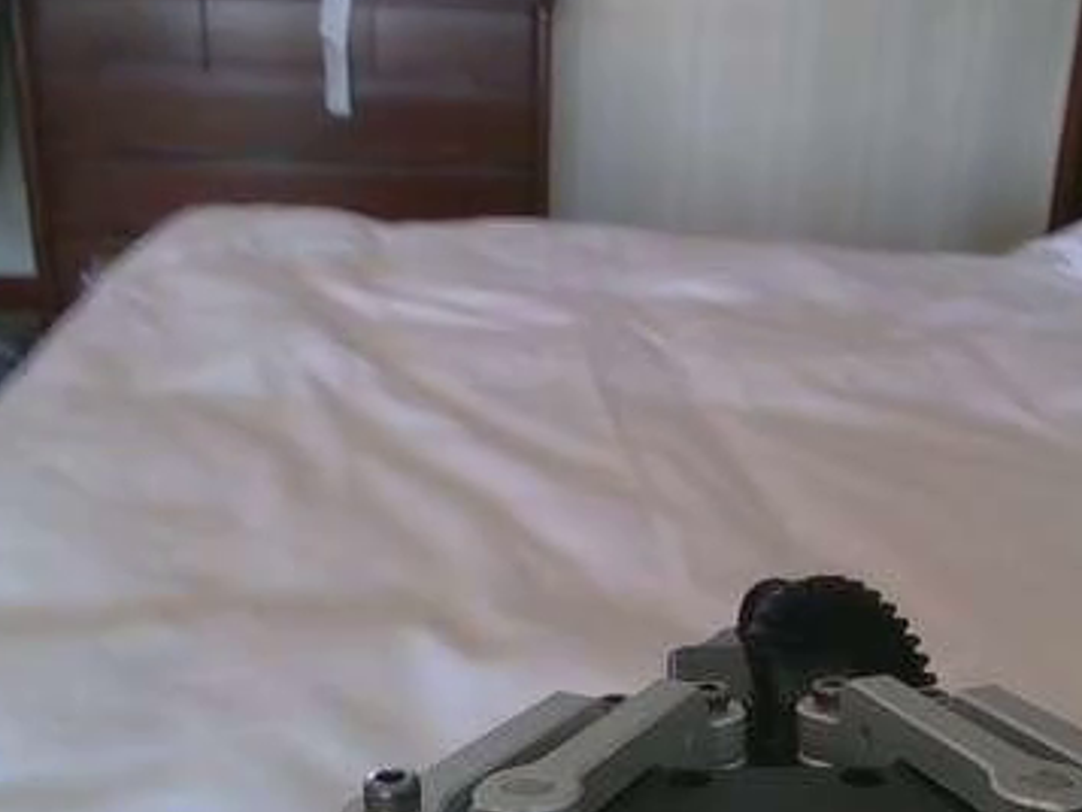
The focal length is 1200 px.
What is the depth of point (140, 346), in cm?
92.7
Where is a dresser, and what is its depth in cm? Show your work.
Pixel: (174, 86)
Endpoints: (25, 136), (547, 136)
Size in the image = 547 - 25 = 522 px
Actual size ~ 114.2 cm
Depth = focal length * actual size / size in the image = 1200 * 114.2 / 522 = 262.5 cm
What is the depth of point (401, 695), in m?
0.485
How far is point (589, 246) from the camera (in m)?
1.341
